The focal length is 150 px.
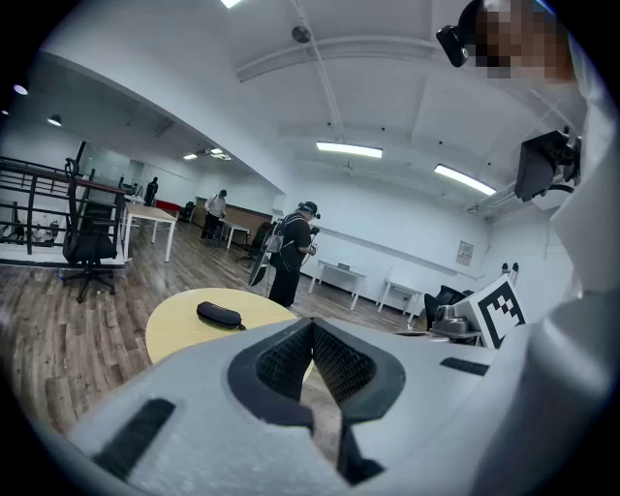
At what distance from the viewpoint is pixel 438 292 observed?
9.753ft

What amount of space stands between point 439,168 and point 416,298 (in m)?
3.075

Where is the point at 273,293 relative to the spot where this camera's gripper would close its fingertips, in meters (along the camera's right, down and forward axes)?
(-0.485, 0.543, 1.672)

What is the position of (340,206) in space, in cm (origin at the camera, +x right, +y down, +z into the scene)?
(80.3, -108.4, 391.7)

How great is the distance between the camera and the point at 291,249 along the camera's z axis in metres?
1.647

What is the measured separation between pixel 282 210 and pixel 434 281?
4.642 meters

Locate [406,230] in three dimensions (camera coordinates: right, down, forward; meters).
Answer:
(2.408, -0.408, 3.332)

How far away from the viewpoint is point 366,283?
3.662 m

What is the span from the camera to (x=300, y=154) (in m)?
3.792

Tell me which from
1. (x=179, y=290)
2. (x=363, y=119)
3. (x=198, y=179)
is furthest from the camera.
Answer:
(x=198, y=179)

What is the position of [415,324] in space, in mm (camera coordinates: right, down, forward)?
(2428, 1828, 2776)

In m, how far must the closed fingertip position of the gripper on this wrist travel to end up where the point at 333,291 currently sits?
3.801

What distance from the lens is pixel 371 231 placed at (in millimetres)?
3629

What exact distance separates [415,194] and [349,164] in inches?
75.24

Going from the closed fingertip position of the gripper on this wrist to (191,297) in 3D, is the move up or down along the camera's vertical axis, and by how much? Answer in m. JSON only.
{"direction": "down", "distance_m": 0.167}

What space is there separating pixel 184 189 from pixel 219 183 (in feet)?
5.246

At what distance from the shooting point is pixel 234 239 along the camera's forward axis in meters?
5.213

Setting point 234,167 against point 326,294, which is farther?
point 234,167

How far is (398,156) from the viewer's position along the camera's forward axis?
2.640m

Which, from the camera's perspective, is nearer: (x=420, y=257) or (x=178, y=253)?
(x=178, y=253)

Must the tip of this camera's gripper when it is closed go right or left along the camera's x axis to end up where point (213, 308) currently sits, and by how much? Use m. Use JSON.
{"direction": "left", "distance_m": 0.348}

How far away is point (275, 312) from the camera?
669 mm

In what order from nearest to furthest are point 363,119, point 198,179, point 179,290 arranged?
point 179,290 → point 363,119 → point 198,179

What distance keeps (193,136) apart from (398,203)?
21.818ft

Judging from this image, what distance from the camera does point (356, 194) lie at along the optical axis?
3.779 metres

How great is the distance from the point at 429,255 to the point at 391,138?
9.356 ft

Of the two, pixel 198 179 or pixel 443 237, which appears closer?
pixel 443 237
